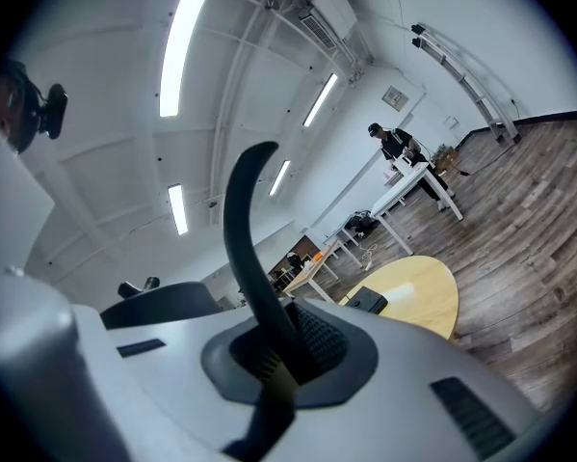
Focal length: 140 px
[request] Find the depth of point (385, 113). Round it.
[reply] 9ft
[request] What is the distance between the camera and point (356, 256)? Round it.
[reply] 11ft
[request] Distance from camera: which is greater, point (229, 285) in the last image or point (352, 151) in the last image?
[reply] Point (229, 285) in the last image
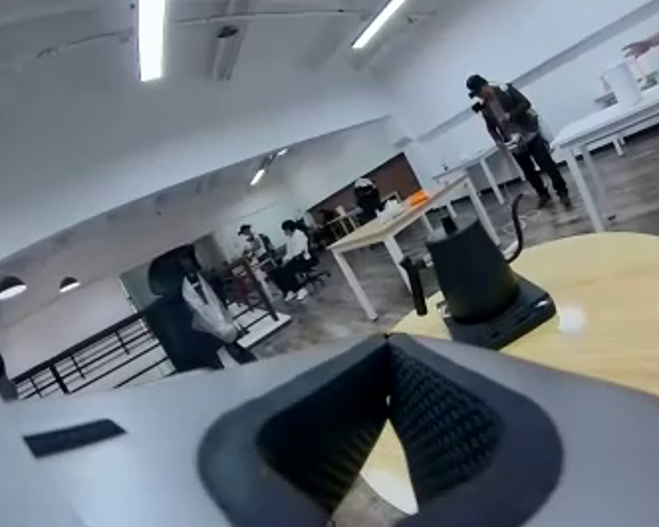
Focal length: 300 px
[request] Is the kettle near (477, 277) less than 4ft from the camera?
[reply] Yep
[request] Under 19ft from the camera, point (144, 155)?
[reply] Yep
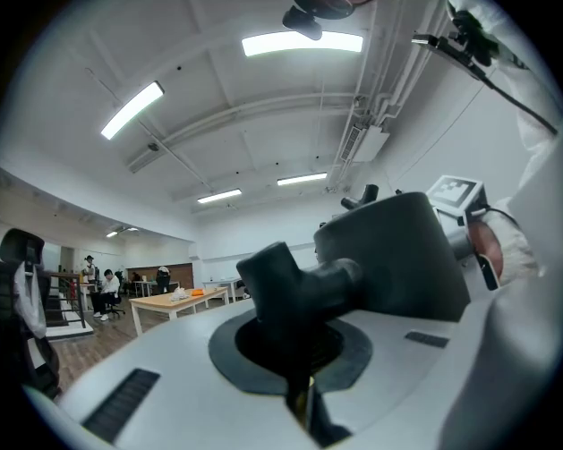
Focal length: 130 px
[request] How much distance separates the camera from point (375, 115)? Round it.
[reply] 6ft
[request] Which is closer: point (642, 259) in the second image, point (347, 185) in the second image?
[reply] Point (642, 259) in the second image
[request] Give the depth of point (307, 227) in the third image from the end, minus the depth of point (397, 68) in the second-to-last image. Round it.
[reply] 4ft
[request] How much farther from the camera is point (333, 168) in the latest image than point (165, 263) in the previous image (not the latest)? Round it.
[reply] 6ft
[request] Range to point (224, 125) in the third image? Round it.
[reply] 7ft
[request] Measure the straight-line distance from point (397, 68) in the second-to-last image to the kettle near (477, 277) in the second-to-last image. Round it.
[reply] 18ft
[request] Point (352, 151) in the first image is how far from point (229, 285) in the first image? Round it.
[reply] 22ft
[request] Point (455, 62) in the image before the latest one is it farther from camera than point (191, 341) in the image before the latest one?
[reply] Yep
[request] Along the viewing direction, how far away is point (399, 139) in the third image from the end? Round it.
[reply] 5ft
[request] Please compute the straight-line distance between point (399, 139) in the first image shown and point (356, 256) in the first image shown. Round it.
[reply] 9ft
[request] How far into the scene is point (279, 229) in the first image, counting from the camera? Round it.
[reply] 18ft
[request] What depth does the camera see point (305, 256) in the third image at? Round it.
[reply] 14ft
